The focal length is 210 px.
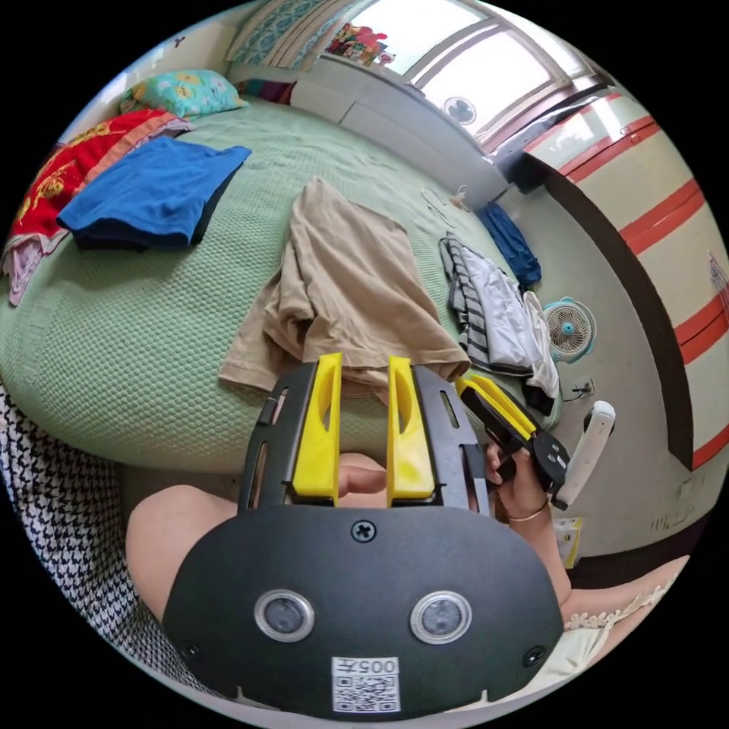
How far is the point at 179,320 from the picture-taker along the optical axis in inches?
8.81

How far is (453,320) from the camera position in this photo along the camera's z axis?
1.859 ft

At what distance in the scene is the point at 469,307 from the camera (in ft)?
1.824

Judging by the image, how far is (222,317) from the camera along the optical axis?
0.260 m

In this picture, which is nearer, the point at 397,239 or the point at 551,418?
the point at 397,239

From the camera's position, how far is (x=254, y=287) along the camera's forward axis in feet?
0.965

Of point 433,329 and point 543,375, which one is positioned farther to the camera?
point 543,375

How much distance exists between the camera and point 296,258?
0.988ft

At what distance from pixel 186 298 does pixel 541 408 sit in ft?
3.786

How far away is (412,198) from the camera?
33.00 inches

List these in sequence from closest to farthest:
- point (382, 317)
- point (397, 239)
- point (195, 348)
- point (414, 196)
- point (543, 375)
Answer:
point (195, 348) → point (382, 317) → point (397, 239) → point (543, 375) → point (414, 196)

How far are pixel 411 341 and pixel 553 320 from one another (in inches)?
51.52

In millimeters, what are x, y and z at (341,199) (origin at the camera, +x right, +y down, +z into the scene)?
(-61, -386, 390)

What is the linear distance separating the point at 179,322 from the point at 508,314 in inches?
34.69

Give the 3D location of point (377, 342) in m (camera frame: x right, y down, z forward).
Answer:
(0.017, -0.047, 0.367)

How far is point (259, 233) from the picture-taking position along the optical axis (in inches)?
12.28

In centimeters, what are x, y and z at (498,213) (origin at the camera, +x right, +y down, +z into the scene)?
(133.7, -159.9, 158.4)

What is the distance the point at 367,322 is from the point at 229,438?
0.285m

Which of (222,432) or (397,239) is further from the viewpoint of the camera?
(397,239)

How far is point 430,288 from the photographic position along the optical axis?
1.846 feet

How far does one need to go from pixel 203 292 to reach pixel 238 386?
6.11 inches

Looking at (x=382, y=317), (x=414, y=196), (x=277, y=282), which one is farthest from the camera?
(x=414, y=196)

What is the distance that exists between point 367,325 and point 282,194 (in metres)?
0.379
